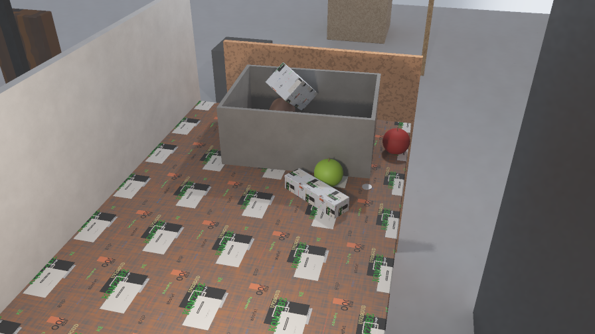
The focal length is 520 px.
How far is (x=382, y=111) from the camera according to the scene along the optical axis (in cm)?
192.7

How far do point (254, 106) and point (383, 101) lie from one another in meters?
0.53

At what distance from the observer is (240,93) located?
1498 mm

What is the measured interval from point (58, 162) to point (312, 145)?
0.59 metres

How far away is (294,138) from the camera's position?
133.2cm

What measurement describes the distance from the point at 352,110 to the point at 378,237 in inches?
21.14

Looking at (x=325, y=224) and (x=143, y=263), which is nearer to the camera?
(x=143, y=263)

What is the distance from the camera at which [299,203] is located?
1264 millimetres

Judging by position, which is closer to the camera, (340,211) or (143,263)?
(143,263)

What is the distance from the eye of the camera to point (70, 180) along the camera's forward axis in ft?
3.71

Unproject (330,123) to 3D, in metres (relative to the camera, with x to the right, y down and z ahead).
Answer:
(0.081, -0.108, 1.292)

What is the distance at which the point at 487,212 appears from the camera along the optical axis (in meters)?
2.50

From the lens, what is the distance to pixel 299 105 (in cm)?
149.8

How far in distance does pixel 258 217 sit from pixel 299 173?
6.48 inches

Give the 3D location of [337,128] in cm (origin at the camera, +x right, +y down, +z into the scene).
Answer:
(9.8, -9.6, 129.5)

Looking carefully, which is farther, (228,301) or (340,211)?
(340,211)

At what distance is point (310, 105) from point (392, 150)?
1.029 ft

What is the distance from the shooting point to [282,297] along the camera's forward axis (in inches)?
39.67

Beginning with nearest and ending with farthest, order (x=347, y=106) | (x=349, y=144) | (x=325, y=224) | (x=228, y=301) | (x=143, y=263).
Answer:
(x=228, y=301) < (x=143, y=263) < (x=325, y=224) < (x=349, y=144) < (x=347, y=106)

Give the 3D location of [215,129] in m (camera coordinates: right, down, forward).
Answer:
(-0.249, -0.114, 1.584)

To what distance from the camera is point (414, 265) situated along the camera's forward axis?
7.203 ft

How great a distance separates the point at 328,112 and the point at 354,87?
118 mm

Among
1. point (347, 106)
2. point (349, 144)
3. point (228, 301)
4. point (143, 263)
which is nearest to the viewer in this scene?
point (228, 301)
